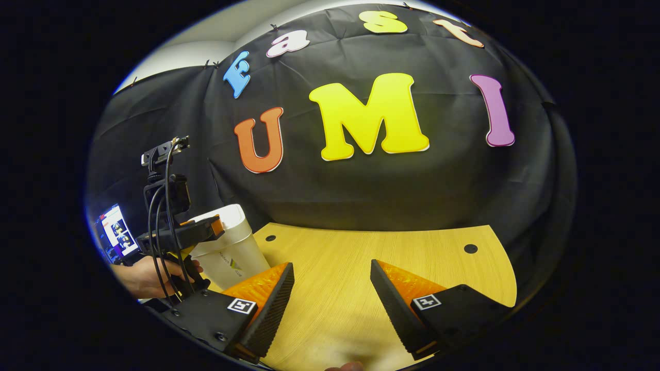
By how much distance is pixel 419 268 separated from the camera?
0.41 metres

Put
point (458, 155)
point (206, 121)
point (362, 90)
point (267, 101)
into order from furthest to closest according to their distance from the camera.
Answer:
point (206, 121)
point (267, 101)
point (362, 90)
point (458, 155)

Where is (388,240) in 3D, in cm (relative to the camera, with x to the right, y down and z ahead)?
(21.8, 21.4, 58.1)

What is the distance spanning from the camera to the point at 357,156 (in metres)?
0.53

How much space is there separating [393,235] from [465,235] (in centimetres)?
31.1

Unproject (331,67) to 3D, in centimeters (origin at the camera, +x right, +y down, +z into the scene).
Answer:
(-0.1, -51.6, 44.7)

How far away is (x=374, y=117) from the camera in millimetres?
456

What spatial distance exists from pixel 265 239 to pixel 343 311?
1.738 feet

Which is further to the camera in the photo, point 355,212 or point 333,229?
point 333,229

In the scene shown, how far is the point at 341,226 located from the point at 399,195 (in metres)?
0.30

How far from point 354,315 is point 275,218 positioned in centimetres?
63.3

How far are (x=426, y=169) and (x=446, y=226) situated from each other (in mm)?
294

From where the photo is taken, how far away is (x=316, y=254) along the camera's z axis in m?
0.57

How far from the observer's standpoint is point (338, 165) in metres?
0.56

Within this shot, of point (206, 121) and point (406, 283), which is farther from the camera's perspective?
point (206, 121)

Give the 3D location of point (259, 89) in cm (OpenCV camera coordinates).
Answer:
(-32.5, -52.1, 56.0)

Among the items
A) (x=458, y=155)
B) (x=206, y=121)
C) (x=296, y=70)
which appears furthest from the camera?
(x=206, y=121)

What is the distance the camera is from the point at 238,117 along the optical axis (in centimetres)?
63.9

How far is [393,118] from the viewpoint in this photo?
43.6 cm

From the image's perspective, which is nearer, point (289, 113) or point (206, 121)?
point (289, 113)

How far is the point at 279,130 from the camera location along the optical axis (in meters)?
0.60

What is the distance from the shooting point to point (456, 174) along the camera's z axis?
0.42 metres

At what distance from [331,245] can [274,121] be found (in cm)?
60.9
